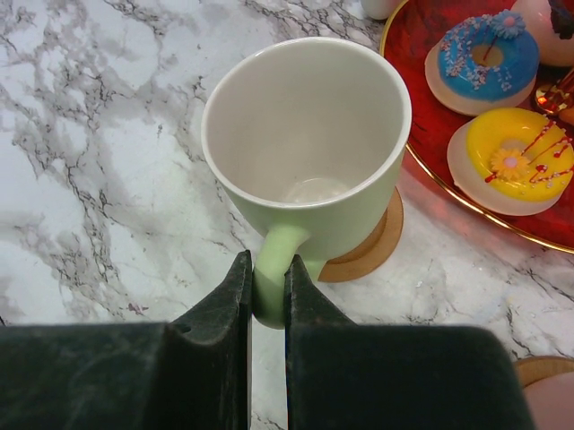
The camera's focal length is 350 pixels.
estimated depth of the surface at [284, 294] - 11.4 cm
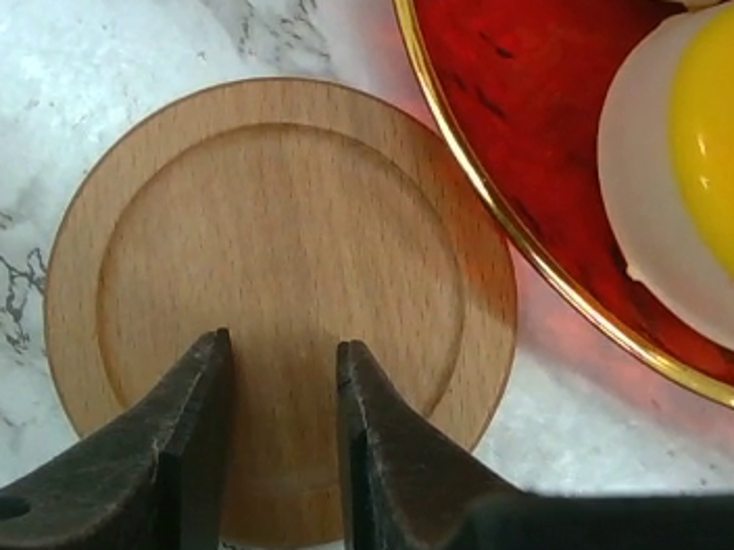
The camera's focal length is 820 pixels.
estimated depth of the surface at [215, 51] - 16.5 cm
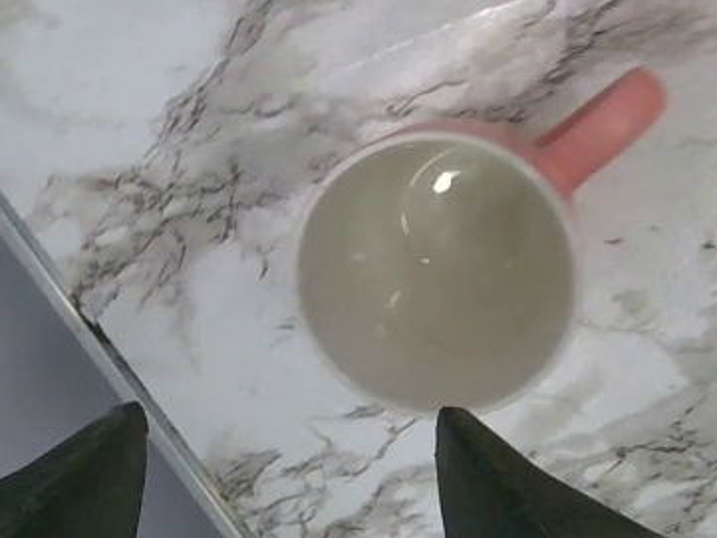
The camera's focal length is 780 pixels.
estimated depth of the surface at [221, 443] - 37.3 cm
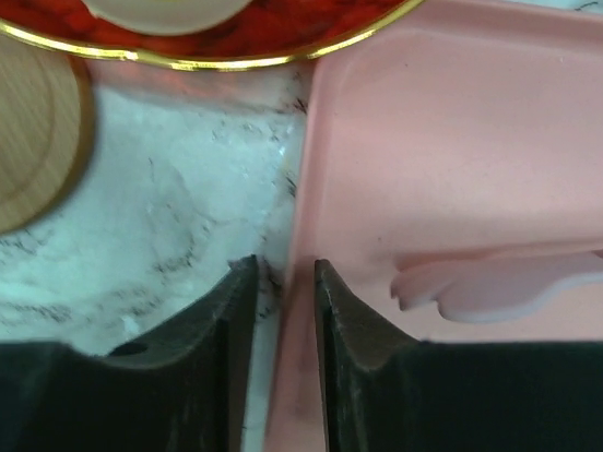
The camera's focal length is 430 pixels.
estimated depth of the surface at [126, 406] - 4.5 cm
